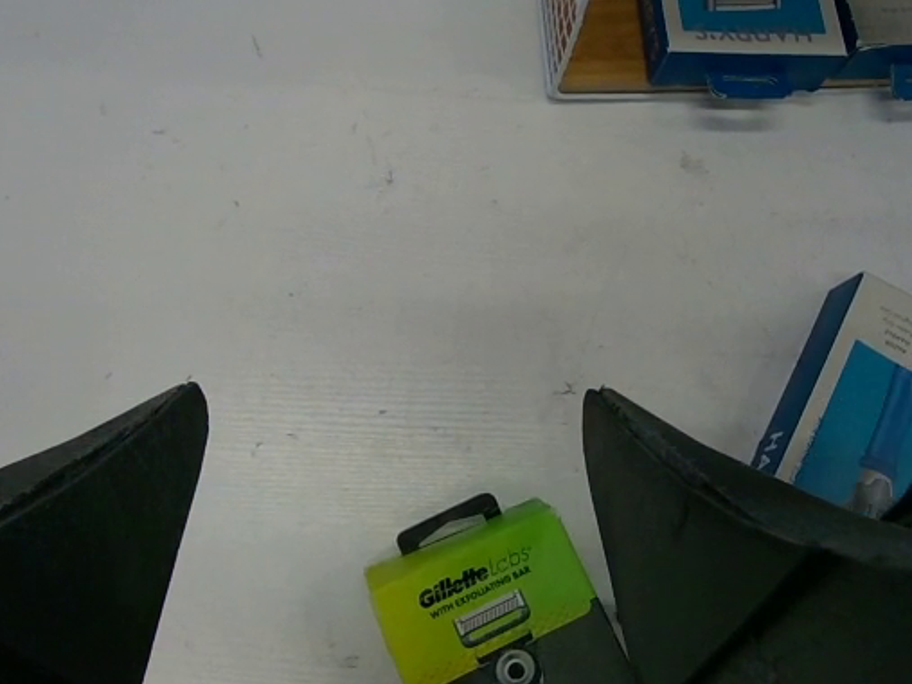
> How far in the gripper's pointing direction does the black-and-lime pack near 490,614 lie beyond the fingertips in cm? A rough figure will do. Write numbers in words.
two centimetres
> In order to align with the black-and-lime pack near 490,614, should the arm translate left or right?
right
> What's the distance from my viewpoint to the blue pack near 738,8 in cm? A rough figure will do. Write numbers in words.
forty-three centimetres
